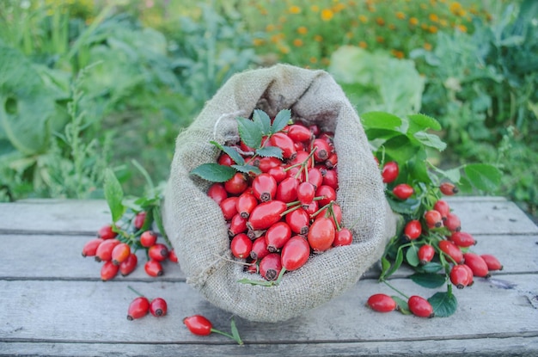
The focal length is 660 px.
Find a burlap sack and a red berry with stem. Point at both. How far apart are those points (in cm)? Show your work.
Burlap sack: pixel (210, 223), depth ≈ 40.8 cm
Red berry with stem: pixel (295, 253), depth ≈ 38.4 cm
Difference in the image plane ≈ 5.4 cm
Depth difference = 40.8 − 38.4 = 2.4 cm
Total distance = √(difference in the image plane² + depth difference²) = √(5.4² + 2.4²) = 5.9 cm
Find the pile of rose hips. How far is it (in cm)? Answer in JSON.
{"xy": [283, 201], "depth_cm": 40.4}
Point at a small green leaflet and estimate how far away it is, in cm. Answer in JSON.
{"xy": [113, 195], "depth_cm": 48.0}
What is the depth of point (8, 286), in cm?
46.5
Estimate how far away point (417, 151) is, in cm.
48.2
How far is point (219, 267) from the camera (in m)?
0.404
